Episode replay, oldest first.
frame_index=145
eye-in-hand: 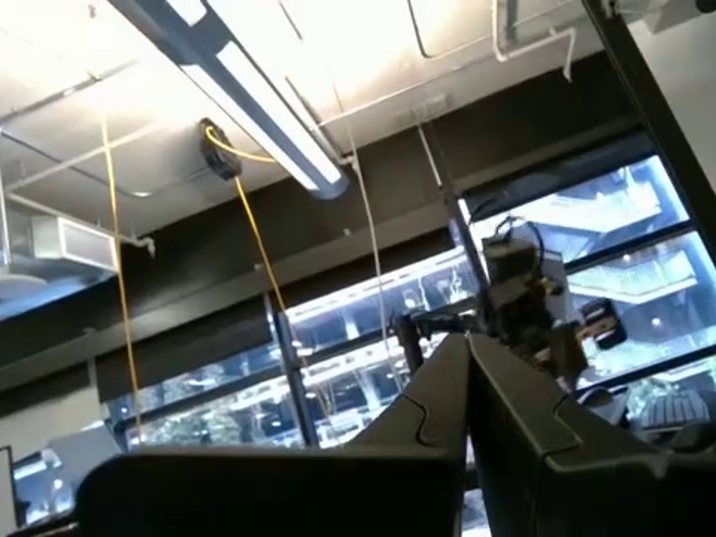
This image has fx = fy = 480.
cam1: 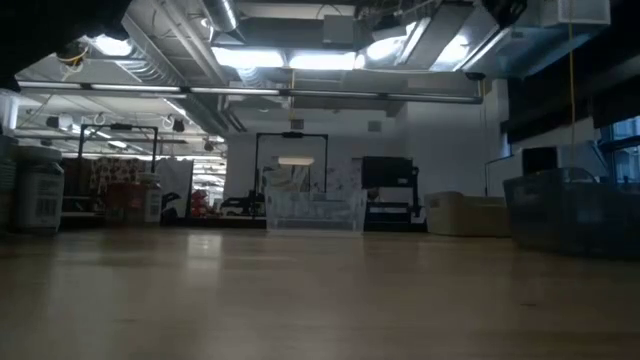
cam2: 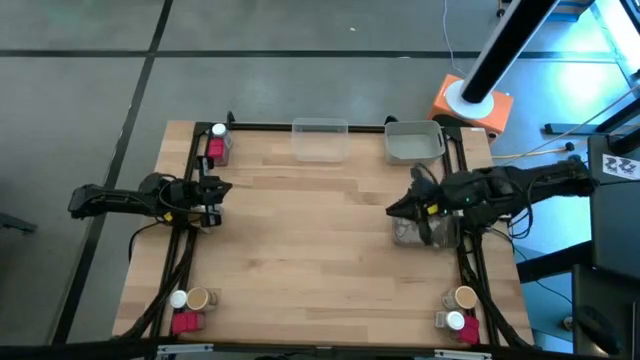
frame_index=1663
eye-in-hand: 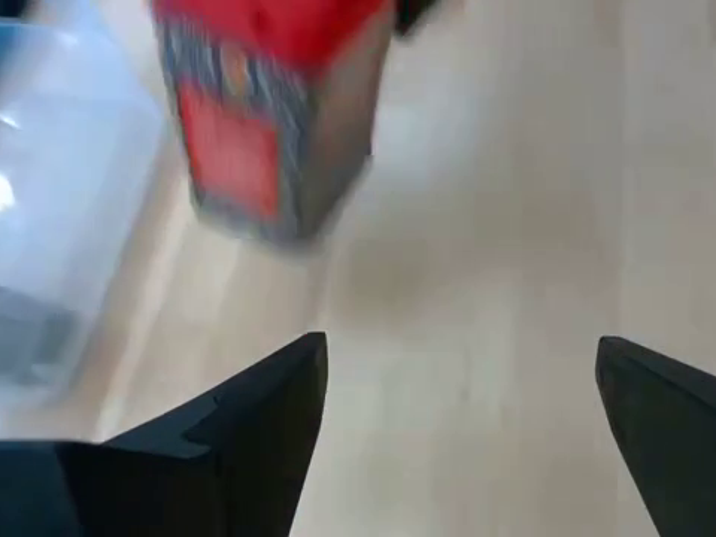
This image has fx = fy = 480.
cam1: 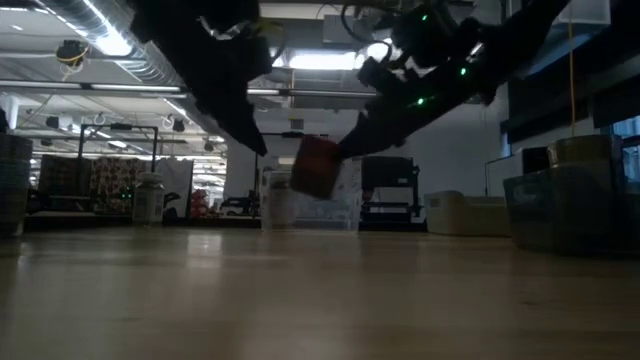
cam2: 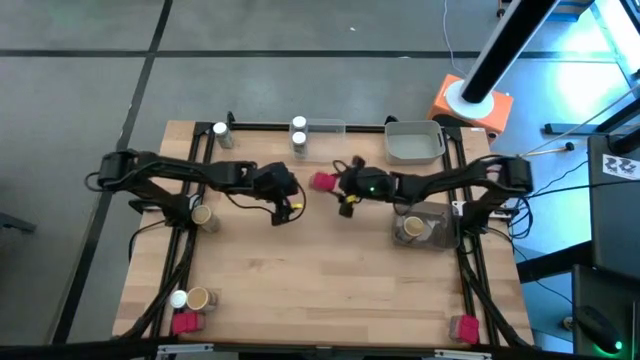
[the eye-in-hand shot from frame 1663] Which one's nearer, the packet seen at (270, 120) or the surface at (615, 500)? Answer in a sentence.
I'd say the packet seen at (270, 120).

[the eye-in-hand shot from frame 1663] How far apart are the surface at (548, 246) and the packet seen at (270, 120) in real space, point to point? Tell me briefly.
Somewhere around 0.16 m.

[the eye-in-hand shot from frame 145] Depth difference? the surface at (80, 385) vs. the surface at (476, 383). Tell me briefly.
Roughly 3.78 m farther from the camera.

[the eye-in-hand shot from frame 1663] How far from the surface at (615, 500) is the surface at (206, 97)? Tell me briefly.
Around 0.21 m.

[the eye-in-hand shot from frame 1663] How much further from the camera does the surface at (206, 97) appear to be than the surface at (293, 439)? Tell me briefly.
Around 0.04 m, I think.

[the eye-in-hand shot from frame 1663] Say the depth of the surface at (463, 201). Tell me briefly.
Somewhere near 0.24 m.

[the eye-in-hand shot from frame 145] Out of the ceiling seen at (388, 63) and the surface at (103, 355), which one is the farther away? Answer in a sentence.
That's the surface at (103, 355).

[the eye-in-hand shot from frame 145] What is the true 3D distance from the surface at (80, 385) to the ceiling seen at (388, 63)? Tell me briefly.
Roughly 3.27 m in a straight line.

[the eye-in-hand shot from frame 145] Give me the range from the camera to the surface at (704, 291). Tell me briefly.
3.11 m, roughly.

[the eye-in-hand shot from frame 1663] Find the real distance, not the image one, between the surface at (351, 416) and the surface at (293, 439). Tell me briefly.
approx 0.14 m

